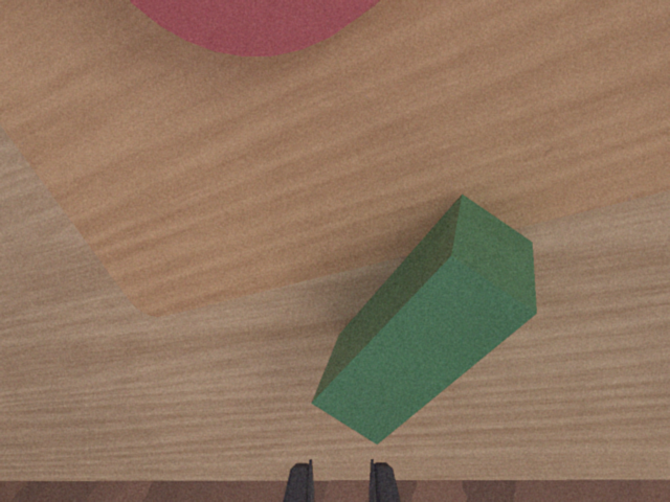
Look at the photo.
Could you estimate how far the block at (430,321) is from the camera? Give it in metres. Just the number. 0.17
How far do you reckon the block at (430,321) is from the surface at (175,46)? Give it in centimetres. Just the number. 13
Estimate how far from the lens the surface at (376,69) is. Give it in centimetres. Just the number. 17
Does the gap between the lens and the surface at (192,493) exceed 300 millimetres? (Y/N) Y
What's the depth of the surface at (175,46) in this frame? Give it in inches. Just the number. 7
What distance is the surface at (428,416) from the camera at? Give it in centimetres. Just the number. 25
